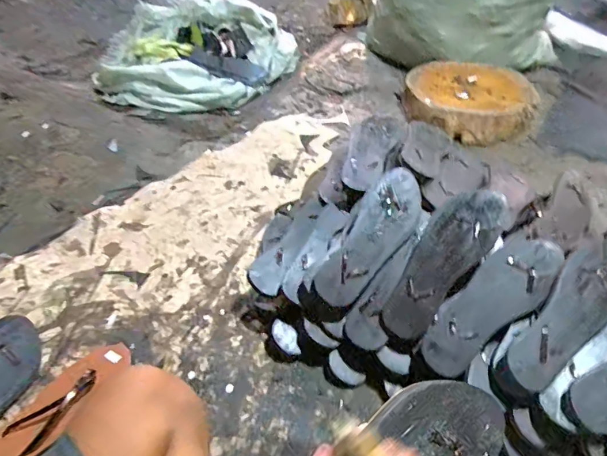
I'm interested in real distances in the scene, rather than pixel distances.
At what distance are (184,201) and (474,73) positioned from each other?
2.979ft

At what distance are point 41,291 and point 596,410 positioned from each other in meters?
0.90

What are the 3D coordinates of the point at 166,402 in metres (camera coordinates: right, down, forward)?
(-0.140, 0.184, 0.470)

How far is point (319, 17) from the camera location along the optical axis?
197.9 cm

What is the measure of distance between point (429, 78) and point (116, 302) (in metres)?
1.05

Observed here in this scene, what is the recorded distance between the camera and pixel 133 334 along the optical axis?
765 millimetres

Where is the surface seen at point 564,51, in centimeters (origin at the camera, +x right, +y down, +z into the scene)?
(93.9, -63.5, 147.4)

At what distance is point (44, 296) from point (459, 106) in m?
1.04

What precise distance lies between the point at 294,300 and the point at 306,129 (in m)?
0.63

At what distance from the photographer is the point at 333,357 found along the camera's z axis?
668mm

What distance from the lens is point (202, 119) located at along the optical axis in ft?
4.41

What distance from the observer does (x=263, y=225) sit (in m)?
0.93

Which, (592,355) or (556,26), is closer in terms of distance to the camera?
(592,355)

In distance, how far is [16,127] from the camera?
4.167 ft

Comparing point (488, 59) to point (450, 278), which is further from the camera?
point (488, 59)

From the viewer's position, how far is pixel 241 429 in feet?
2.06

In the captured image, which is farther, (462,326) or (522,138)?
(522,138)

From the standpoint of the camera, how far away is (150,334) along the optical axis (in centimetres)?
76.4

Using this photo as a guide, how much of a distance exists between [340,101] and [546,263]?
35.62 inches

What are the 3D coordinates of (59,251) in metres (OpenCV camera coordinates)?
(-0.460, 0.048, 0.904)

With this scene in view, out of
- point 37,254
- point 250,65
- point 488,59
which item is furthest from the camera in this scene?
point 250,65

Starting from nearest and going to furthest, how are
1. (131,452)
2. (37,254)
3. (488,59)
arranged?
(131,452), (37,254), (488,59)

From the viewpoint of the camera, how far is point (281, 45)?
1464 millimetres
